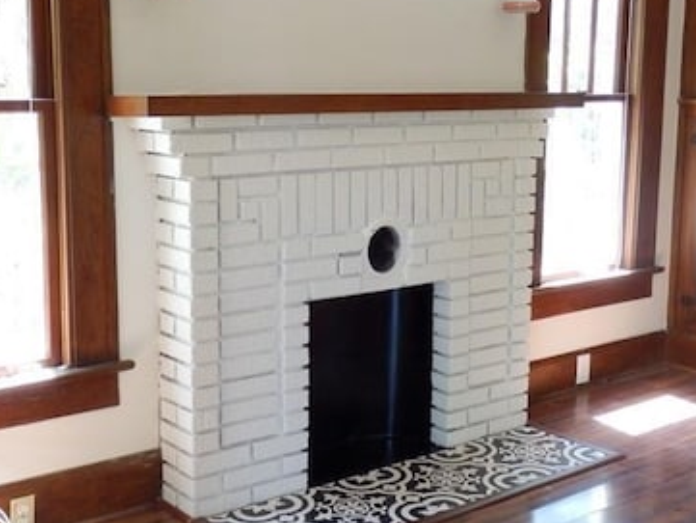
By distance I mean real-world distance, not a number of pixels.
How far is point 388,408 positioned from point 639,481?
983 mm

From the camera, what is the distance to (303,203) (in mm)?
3290

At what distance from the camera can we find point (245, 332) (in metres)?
3.23

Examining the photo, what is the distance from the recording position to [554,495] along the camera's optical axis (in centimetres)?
348

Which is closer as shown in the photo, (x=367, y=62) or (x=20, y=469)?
(x=20, y=469)

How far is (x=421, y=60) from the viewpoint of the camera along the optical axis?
3783 mm

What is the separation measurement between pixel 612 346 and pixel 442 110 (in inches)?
73.0

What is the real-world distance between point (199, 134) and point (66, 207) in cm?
48

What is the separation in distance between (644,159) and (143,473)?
9.36 feet

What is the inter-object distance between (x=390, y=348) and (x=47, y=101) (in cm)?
162

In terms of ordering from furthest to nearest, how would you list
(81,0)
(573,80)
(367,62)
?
(573,80) → (367,62) → (81,0)

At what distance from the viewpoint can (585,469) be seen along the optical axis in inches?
145

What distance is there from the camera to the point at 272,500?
335 cm

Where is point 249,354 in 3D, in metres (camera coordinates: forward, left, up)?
(3.25, 0.33, -0.31)

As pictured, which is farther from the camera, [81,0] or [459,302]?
[459,302]

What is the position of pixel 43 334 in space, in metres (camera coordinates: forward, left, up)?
(3.13, 0.98, -0.23)

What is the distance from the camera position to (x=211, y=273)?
311 centimetres

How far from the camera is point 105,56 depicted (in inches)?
118

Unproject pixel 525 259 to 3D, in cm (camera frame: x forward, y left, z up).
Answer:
(400, -74, 1)

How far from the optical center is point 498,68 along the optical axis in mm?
4033

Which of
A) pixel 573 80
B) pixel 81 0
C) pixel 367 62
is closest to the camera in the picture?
pixel 81 0

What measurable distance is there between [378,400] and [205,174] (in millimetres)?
1277

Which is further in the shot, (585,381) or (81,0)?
(585,381)
